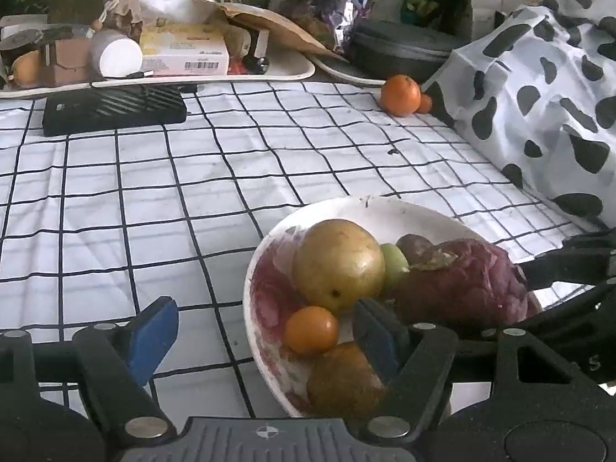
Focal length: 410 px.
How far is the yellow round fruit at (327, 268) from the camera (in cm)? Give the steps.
Physical size ≈ 5.2 cm
Endpoints: (294, 285), (378, 244)
Size in the image = √((378 - 294)² + (285 - 244)²) = 93 px
Depth = focal length × physical size / size in the image = 410 × 5.2 / 93 = 22.9 cm
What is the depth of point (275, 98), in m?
0.473
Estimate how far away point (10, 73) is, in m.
0.396
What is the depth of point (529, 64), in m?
0.484
